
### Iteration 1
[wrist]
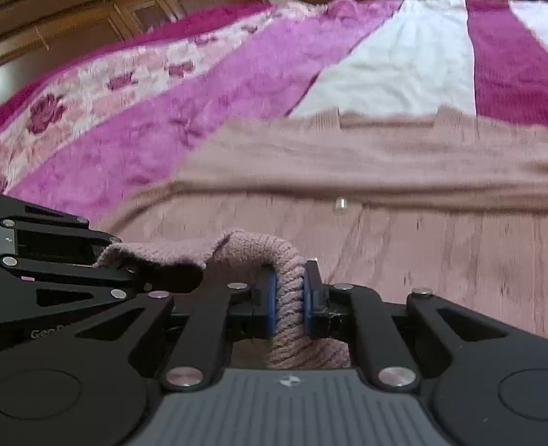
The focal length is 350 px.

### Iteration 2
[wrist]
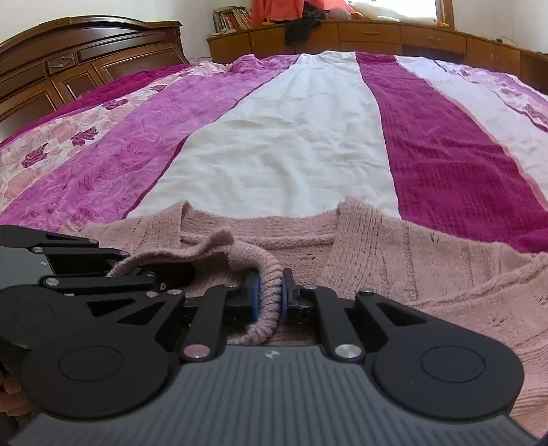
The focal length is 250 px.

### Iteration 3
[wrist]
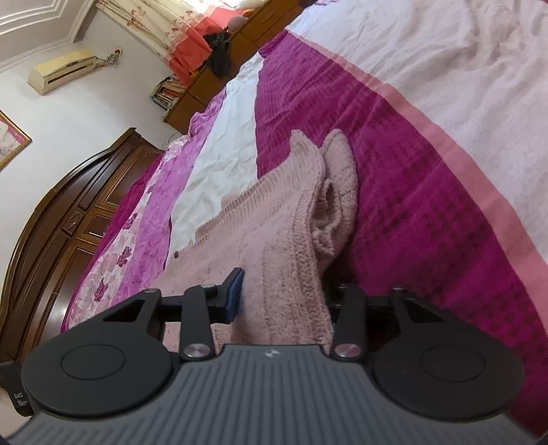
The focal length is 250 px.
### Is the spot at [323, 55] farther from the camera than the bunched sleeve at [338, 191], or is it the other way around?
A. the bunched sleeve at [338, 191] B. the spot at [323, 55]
B

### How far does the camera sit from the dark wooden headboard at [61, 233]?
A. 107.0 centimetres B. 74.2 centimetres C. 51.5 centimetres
A

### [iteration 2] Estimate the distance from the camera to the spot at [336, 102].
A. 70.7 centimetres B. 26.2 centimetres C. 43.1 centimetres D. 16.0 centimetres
C

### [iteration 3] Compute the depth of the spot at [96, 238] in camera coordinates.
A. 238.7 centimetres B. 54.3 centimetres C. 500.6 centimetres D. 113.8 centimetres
D

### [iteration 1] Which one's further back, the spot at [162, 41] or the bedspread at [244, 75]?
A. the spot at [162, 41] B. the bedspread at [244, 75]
A

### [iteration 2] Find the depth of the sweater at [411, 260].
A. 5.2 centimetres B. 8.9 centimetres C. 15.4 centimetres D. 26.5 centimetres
C

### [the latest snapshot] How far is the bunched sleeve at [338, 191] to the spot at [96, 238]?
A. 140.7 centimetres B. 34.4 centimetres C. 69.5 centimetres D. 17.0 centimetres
A

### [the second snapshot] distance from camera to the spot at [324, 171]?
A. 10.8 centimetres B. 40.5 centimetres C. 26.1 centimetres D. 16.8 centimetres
C

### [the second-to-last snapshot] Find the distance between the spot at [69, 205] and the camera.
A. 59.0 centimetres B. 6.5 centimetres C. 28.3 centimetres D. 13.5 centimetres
C

